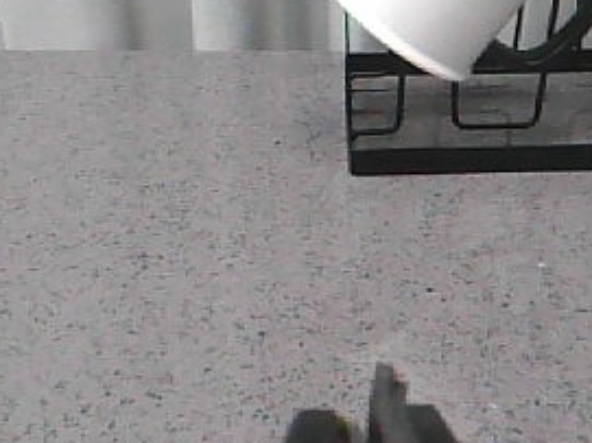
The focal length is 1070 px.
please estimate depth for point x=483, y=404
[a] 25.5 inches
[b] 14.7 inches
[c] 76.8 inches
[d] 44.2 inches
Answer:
b
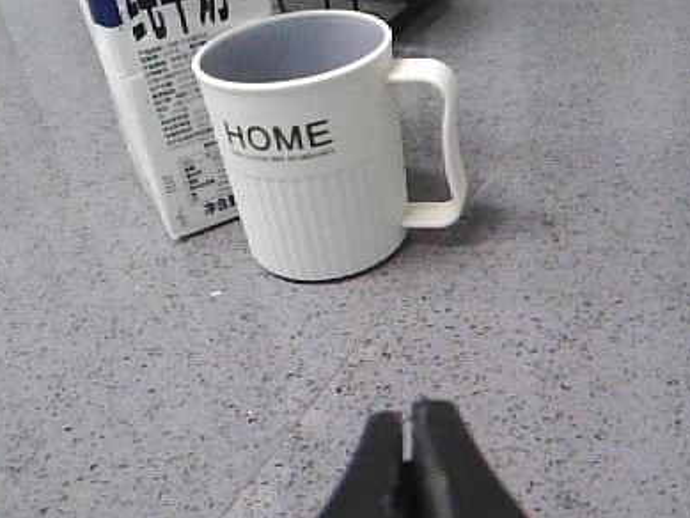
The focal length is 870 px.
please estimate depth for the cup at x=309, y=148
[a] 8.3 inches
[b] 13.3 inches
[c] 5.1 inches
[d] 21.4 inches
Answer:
b
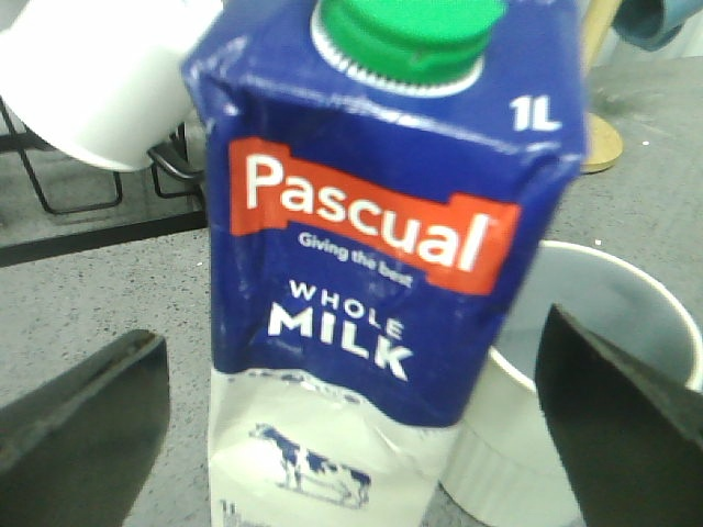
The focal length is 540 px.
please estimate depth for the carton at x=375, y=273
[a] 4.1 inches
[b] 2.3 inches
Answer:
a
